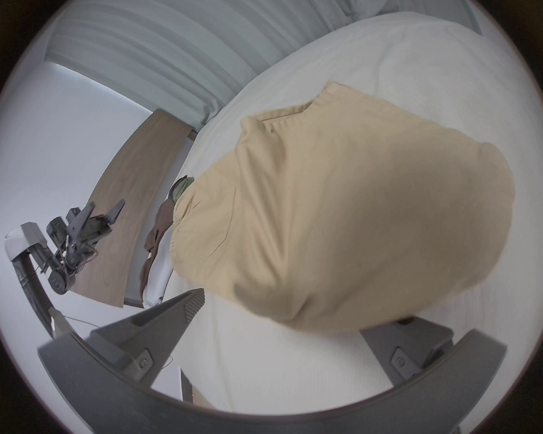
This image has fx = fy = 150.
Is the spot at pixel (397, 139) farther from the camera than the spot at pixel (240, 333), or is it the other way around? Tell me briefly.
the spot at pixel (240, 333)
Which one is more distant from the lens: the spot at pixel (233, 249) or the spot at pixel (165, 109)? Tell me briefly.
The spot at pixel (165, 109), by depth.
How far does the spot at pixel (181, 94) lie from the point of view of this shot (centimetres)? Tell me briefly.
Maybe 84.5 centimeters.
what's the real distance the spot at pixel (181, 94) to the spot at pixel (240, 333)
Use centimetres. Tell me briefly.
My estimate is 148.9 centimeters.
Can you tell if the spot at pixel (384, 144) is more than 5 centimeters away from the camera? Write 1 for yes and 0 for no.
1
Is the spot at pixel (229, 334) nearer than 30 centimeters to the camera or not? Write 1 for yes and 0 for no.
1
